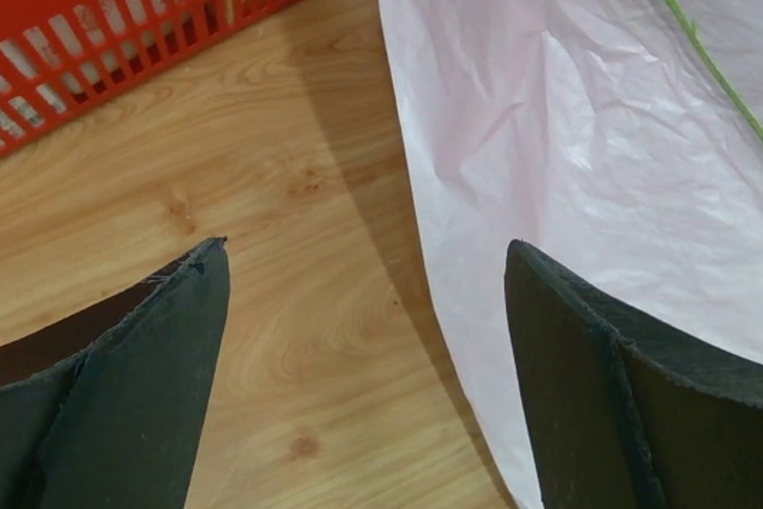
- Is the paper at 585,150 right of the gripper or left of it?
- right
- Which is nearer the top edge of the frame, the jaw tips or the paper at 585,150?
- the paper at 585,150
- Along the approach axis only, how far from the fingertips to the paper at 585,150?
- 21.5 cm
